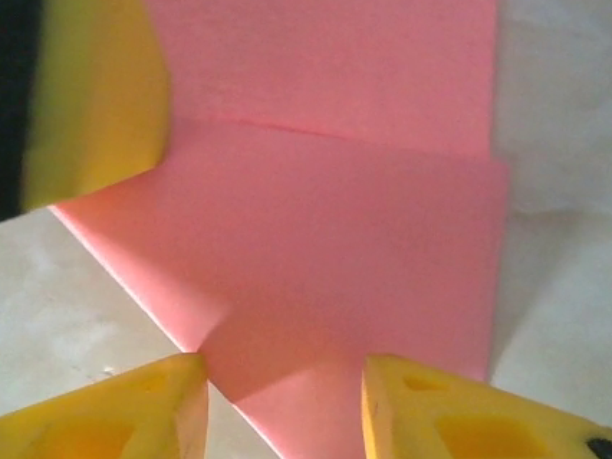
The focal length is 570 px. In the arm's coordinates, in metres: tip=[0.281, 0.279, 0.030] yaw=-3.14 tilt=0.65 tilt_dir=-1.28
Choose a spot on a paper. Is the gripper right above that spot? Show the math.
Paper: pixel (341, 220)
Where the gripper would land: (304, 365)
Gap right in the picture: about 0.008 m
Gap up in the picture: about 0.028 m
Picture right, in the arm's axes = (cos(yaw), sin(yaw)) = (cos(-3.14), sin(-3.14)) = (-1.000, -0.002)
Picture up, in the arm's axes = (-sin(yaw), cos(yaw)) = (0.002, -1.000)
Move = gap right * picture right + gap up * picture up = 0.008 * (-1.000, -0.002) + 0.028 * (0.002, -1.000) = (-0.008, -0.028) m
Goal = tip + move = (0.281, 0.279) + (-0.008, -0.028) = (0.273, 0.251) m
Distance to move = sqrt((-0.008)^2 + (-0.028)^2) = 0.029 m
Lined up (within 0.02 m)? 0.029 >= 0.02, so no
